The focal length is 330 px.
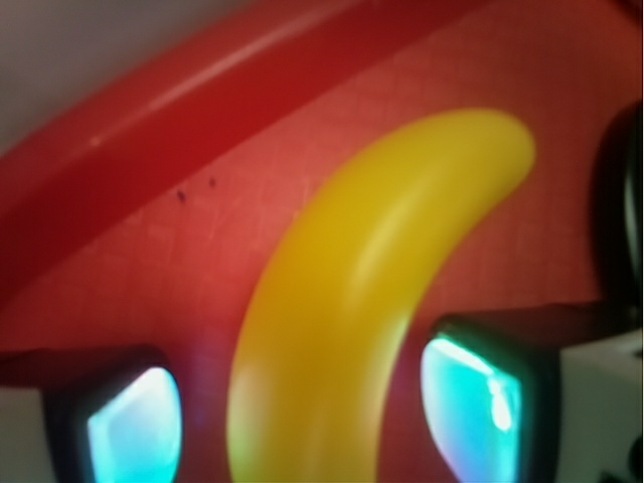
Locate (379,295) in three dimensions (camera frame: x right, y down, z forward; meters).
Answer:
(0.011, 0.007, 0.048)

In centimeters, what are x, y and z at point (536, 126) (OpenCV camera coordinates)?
(5.6, -2.9, 7.6)

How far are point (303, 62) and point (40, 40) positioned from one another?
0.202 ft

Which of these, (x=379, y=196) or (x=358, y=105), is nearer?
(x=379, y=196)

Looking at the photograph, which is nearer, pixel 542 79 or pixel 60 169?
pixel 60 169

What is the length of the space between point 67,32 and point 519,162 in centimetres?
10.0

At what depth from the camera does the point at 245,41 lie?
0.061m

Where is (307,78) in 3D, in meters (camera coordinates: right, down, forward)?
(0.000, -0.036, 0.071)

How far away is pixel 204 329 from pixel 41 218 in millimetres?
38

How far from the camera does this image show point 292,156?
0.073m

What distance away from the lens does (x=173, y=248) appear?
70 mm

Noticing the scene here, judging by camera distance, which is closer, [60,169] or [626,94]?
[60,169]

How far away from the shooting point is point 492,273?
0.232 ft

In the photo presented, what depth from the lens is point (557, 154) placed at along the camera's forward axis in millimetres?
75

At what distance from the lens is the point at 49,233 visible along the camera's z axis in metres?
0.063

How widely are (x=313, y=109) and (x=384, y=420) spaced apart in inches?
2.70

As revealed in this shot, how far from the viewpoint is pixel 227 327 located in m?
0.068

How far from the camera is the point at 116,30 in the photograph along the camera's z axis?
0.071 metres

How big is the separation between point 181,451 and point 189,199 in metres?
0.052

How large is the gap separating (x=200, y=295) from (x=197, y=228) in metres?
0.014

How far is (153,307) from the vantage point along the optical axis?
68mm
